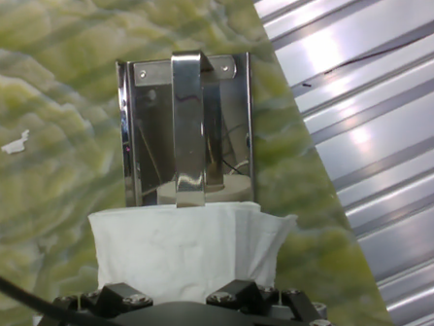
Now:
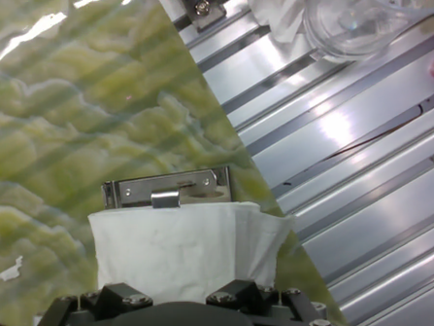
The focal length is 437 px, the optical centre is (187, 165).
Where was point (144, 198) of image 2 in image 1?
[159, 82]
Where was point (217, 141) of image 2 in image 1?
[241, 31]
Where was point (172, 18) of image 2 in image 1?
out of view
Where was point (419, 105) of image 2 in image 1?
out of view
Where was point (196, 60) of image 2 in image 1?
out of view
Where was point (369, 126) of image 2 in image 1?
[400, 30]
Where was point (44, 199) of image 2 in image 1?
[55, 74]
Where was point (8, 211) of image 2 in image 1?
[17, 84]
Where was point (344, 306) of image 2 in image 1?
[349, 211]
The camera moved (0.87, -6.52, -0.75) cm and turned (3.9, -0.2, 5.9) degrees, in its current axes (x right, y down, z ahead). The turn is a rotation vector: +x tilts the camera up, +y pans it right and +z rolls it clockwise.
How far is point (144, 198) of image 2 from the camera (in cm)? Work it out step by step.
Same point in image 1: (159, 82)
Lens distortion: small
Without the rotation = (159, 82) rotated by (-3.9, 0.2, -5.9) degrees = (154, 116)
Disparity in y = 116 − 198 = -82 px
Pixels from centre = 116 − 165 = -49 px
Depth = (focal length × move down − pixels from centre × move ahead) ÷ disparity = (437 × (-6.52) − (-49) × (-0.75)) ÷ (-82) = (-2849.24 − 36.75) ÷ (-82) = -2885.99 ÷ (-82) = 35.2 cm
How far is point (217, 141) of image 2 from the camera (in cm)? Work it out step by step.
Same point in image 1: (241, 31)
Lens distortion: small
Without the rotation = (241, 31) rotated by (-3.9, 0.2, -5.9) degrees = (229, 58)
Disparity in y = 58 − 141 = -83 px
Pixels from centre = 58 − 165 = -107 px
Depth = (focal length × move down − pixels from centre × move ahead) ÷ disparity = (437 × (-6.52) − (-107) × (-0.75)) ÷ (-83) = (-2849.24 − 80.25) ÷ (-83) = -2929.49 ÷ (-83) = 35.3 cm
